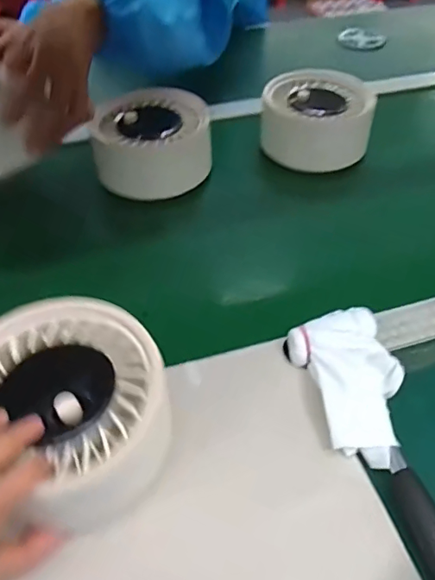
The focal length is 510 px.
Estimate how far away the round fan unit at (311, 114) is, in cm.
68.2
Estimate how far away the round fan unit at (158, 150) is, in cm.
63.2
